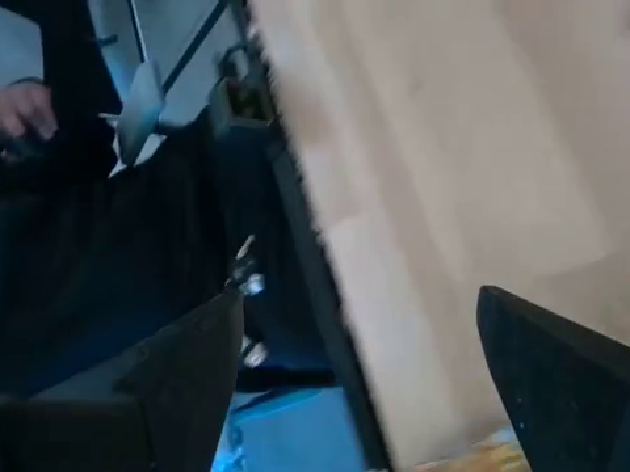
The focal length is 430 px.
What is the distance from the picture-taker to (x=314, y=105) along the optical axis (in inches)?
14.24

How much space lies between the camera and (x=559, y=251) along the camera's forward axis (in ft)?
0.75

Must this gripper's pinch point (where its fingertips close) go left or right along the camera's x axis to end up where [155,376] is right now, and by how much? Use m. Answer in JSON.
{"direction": "left", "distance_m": 0.035}

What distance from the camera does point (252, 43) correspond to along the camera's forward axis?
419 millimetres

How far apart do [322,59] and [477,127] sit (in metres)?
0.15

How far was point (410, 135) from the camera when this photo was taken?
0.29m

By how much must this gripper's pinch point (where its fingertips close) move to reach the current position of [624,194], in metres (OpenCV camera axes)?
(0.141, -0.039, 0.098)

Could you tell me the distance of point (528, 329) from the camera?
84 mm

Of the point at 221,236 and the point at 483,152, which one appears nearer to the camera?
the point at 483,152

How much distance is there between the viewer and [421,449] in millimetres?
297

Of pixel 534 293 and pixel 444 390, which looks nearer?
pixel 534 293

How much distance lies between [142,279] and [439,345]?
19.45 inches

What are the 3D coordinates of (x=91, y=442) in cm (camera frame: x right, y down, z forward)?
(-2.5, 2.3, 4.7)

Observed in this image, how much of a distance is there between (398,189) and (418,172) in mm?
20

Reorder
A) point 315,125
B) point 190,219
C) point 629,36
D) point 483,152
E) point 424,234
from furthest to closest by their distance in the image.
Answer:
point 190,219, point 315,125, point 424,234, point 483,152, point 629,36

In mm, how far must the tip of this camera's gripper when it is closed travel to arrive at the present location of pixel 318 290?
256

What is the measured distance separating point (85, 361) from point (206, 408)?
600mm

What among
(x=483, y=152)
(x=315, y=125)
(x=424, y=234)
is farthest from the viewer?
(x=315, y=125)

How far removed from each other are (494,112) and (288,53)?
208 mm

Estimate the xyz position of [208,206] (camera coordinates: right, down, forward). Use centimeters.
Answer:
(-17.2, -4.8, 68.9)

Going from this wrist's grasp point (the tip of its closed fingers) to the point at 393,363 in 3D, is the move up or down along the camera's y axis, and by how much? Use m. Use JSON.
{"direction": "down", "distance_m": 0.076}

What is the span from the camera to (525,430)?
3.47 inches

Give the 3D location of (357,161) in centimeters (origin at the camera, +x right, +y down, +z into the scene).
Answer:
(3.3, -5.7, 33.0)

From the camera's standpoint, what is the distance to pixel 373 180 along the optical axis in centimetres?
32.0

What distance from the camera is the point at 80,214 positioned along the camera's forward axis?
0.66 m

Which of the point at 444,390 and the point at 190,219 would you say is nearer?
the point at 444,390

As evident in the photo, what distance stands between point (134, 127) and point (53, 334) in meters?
0.38
